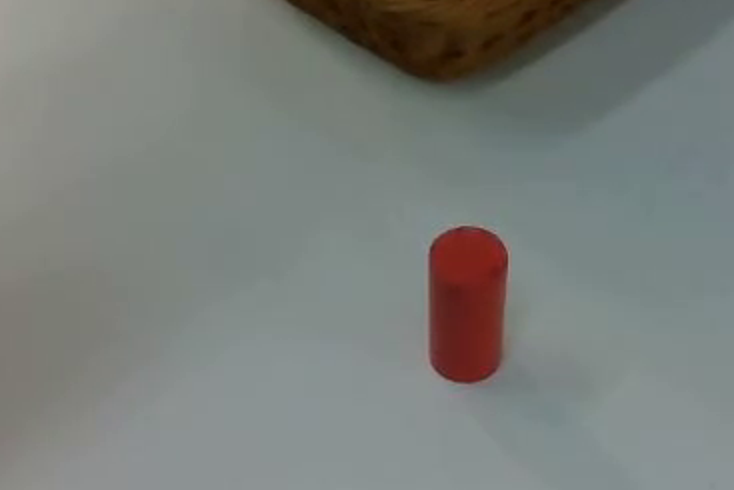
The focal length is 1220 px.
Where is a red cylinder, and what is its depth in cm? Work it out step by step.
Position in the image: (467, 257)
Opposite edges: (431, 305), (505, 305)
Span in the image = 505 - 431 = 74 px
Real span ≈ 2.7 cm
Depth = focal length × real span / span in the image = 1220 × 2.7 / 74 = 44.5 cm
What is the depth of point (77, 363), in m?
0.49
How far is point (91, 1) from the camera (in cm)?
65.0
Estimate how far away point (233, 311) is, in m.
0.51
